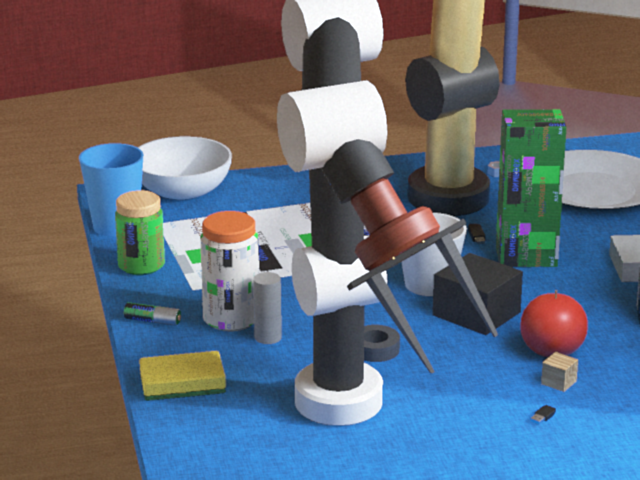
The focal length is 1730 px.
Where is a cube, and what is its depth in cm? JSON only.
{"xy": [559, 371], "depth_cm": 202.3}
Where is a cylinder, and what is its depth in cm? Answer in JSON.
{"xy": [267, 307], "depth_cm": 211.2}
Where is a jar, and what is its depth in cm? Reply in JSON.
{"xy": [139, 233], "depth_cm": 226.7}
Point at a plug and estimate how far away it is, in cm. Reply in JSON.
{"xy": [543, 414], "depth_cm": 197.3}
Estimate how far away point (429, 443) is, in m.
1.93
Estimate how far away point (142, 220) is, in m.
2.26
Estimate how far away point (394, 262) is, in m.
1.65
